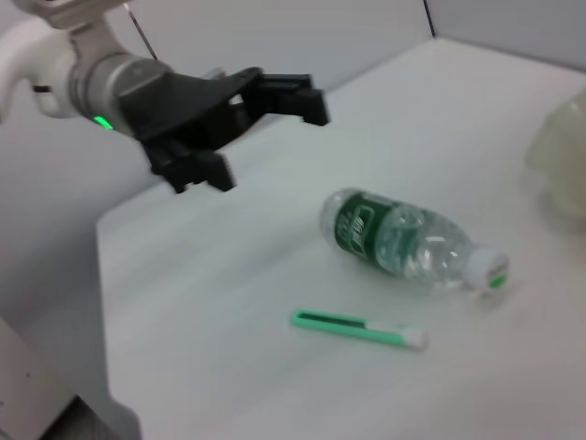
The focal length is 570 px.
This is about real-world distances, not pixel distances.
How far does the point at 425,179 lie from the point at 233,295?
0.23 metres

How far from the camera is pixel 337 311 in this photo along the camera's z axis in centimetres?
48.7

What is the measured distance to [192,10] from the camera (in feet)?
2.60

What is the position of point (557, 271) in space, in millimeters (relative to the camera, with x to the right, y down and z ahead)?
(199, 39, 430)

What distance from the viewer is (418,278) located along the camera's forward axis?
45.4cm

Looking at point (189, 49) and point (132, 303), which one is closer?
point (132, 303)

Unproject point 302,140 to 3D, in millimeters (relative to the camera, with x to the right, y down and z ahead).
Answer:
(13, -112, 796)

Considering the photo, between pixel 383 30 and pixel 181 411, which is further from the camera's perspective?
pixel 383 30

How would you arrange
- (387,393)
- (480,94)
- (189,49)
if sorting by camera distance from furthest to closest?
(189,49) → (480,94) → (387,393)

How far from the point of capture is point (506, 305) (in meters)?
0.42

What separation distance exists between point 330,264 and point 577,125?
248 mm

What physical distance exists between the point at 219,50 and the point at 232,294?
0.41 m

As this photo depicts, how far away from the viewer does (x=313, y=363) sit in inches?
17.69

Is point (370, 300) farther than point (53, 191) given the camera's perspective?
No

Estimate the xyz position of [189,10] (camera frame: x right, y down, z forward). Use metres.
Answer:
(-0.142, -0.288, 0.790)

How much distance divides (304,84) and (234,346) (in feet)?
0.79

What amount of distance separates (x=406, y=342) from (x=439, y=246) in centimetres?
7.7

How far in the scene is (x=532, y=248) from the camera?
0.46m

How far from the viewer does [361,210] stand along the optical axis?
485 millimetres

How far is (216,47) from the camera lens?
2.701ft

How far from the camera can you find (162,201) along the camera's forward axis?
0.81m

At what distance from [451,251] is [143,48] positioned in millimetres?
559

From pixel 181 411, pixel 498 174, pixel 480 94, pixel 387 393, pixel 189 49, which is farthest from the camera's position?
pixel 189 49
